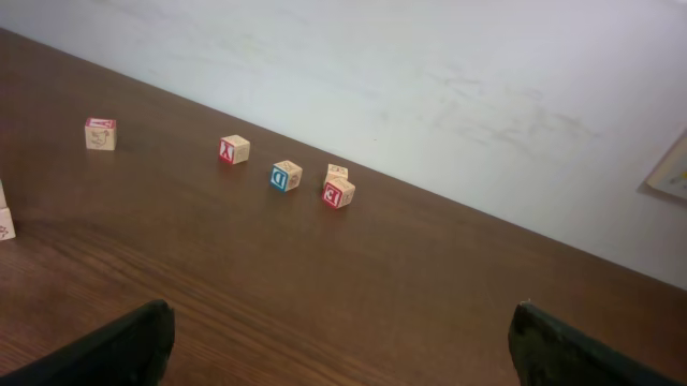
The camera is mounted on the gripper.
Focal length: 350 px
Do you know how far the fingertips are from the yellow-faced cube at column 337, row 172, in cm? 42.2 cm
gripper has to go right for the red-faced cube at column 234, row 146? Nope
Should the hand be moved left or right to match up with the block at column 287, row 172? Left
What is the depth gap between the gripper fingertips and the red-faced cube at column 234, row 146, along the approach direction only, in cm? 40.1 cm
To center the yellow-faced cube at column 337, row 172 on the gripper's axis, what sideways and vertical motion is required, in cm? Left: 0.7 cm / down: 11.5 cm
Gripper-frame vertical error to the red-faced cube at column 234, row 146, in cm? Down: 7.4 cm
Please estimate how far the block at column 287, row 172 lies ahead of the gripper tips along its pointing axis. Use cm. 36.4 cm
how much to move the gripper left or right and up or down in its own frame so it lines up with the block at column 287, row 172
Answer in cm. Left: 7.4 cm / down: 9.9 cm
